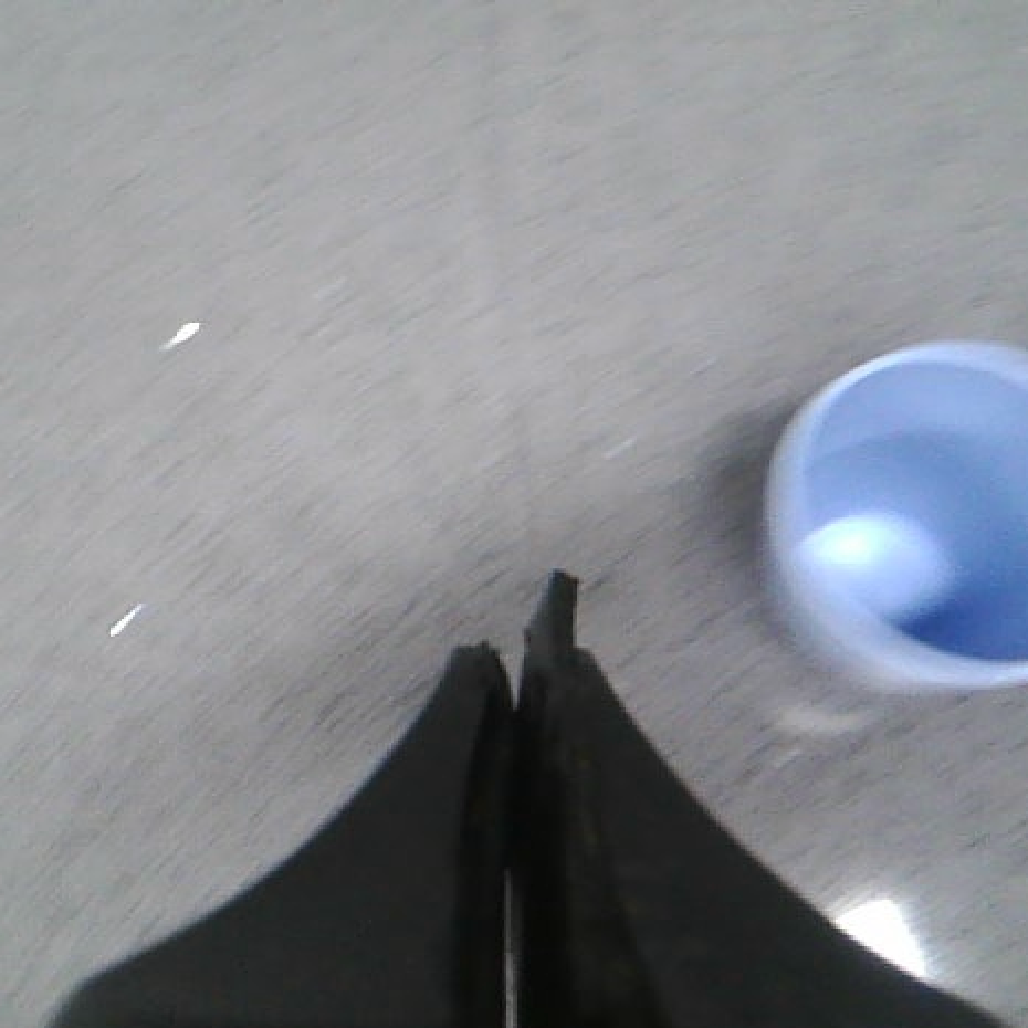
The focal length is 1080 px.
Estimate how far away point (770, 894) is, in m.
0.074
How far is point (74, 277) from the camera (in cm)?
40.2
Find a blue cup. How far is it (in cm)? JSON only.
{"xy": [967, 516], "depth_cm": 30.6}
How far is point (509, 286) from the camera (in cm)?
38.5
